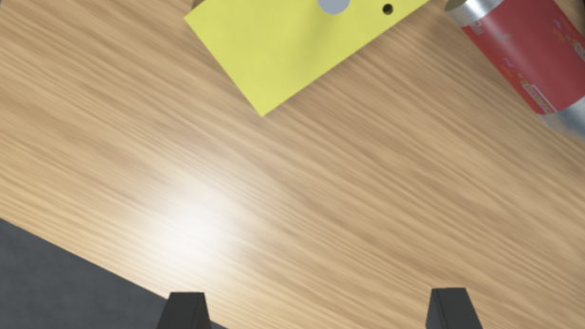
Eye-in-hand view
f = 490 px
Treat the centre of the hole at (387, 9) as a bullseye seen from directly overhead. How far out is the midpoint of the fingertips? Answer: ~0.06m
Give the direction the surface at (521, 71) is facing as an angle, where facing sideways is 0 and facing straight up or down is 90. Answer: ~48°
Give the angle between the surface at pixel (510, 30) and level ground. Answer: ~16°
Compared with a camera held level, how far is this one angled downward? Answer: ~66°
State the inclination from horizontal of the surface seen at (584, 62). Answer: ~32°
